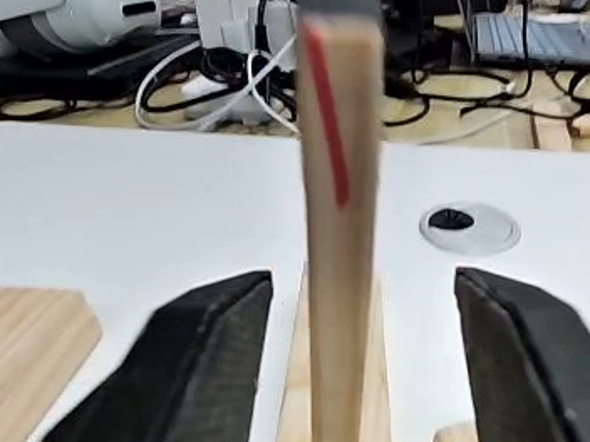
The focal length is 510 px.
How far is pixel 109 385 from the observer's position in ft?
0.220

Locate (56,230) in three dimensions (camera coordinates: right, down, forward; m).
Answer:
(-0.135, 0.006, 0.314)

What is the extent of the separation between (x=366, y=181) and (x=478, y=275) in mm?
36

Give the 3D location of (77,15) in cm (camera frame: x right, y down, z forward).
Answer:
(-22.0, -21.1, 57.6)

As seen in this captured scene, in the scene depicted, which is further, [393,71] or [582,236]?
[393,71]

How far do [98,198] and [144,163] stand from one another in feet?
0.190

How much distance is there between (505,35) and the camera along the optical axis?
2.359ft

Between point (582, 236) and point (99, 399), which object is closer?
point (99, 399)

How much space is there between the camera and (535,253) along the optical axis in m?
0.257

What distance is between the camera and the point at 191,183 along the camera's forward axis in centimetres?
36.0

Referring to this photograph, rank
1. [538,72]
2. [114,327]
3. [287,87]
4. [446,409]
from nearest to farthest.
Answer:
[446,409] → [114,327] → [287,87] → [538,72]

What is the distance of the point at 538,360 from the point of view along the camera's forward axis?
0.061 meters

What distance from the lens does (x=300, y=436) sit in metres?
0.151

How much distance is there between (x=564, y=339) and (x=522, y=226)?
0.237 meters

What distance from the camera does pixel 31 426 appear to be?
0.613ft

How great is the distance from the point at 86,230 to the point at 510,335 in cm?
28.5

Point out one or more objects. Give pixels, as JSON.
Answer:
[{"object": "crossbar", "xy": [334, 154]}]

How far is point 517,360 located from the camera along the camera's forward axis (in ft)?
0.213
